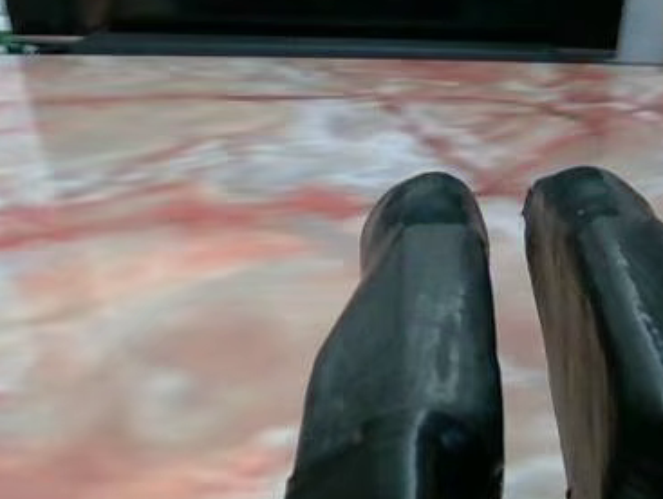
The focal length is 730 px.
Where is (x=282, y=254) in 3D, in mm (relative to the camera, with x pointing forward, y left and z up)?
(416, 26, -3)

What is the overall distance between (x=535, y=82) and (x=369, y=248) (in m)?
0.690

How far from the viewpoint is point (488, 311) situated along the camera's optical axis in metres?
0.069

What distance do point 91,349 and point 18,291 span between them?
74mm

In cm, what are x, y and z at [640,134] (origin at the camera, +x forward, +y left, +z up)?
(57.6, -25.6, 9.4)

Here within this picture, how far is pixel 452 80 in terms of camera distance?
73.5 cm

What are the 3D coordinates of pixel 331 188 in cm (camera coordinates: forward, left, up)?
(49.3, -0.1, 4.1)

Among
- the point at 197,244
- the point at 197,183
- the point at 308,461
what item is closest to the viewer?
the point at 308,461

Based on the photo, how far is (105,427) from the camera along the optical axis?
302mm

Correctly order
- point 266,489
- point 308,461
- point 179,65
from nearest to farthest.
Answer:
1. point 308,461
2. point 266,489
3. point 179,65

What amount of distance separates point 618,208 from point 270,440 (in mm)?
232

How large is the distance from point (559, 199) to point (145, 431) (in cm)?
24.6

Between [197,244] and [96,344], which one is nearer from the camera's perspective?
[96,344]

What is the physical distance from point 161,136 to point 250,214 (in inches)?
6.68

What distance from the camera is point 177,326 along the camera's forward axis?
1.179ft

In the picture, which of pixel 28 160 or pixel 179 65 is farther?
pixel 179 65

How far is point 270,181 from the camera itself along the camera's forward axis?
508 mm

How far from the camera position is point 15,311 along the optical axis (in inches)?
14.84

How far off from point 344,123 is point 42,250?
272 millimetres

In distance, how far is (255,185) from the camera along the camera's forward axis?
19.79 inches

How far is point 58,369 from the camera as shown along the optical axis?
335 mm

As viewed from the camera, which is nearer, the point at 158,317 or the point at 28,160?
the point at 158,317

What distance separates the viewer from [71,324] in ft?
1.198
